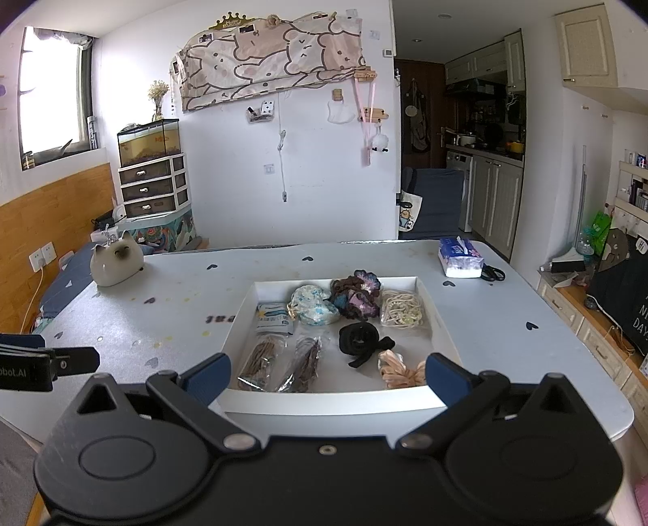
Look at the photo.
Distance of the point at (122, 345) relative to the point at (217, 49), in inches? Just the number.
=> 58.6
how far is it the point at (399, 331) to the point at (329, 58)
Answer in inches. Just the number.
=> 53.6
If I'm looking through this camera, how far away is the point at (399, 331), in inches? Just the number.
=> 19.7
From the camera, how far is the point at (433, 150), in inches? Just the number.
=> 131.4
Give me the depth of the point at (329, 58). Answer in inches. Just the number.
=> 46.3
